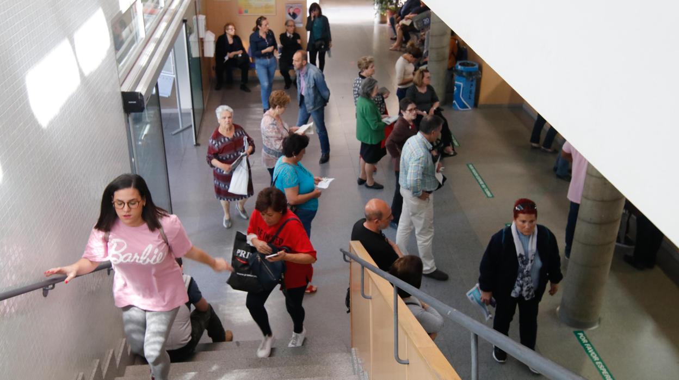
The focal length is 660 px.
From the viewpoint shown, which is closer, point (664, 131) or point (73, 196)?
point (664, 131)

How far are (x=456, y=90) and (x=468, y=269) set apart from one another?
6.09 metres

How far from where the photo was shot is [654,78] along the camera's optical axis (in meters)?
1.74

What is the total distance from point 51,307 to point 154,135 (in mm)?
3725

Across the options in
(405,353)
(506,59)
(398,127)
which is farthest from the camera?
(398,127)

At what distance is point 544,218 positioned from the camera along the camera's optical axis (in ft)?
27.2

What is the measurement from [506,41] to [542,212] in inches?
232

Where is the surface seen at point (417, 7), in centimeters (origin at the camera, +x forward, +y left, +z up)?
(1678, -200, 465)

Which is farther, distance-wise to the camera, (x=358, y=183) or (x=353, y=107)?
(x=353, y=107)

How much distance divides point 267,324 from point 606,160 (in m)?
3.95

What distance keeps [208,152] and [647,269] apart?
508cm

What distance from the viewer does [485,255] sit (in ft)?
17.3

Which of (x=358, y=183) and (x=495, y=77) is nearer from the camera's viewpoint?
(x=358, y=183)

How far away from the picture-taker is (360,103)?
8320mm

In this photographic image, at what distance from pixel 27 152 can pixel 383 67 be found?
41.7 ft

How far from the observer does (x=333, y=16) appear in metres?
21.6

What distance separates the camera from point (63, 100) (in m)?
3.99

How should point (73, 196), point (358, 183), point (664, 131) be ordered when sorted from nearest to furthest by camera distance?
point (664, 131) → point (73, 196) → point (358, 183)

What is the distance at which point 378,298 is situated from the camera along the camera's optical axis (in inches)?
165

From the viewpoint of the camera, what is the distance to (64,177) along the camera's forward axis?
13.2 feet

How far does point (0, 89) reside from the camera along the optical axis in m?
3.11

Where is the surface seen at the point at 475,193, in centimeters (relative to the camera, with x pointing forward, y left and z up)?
(902, -187, -5)

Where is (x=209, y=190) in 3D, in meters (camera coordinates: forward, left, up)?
(8.98, 1.78, 0.00)
